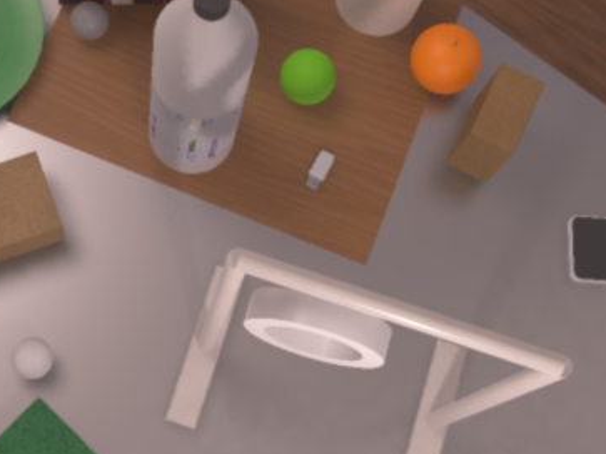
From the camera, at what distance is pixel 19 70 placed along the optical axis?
117.4 centimetres

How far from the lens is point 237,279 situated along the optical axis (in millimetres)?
830

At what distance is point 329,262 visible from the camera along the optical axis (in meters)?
1.184

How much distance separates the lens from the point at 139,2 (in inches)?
48.23

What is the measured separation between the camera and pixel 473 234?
1.214 metres

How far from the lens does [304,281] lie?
2.616 feet

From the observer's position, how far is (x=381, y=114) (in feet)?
4.051

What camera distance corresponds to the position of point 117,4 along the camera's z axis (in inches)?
48.22
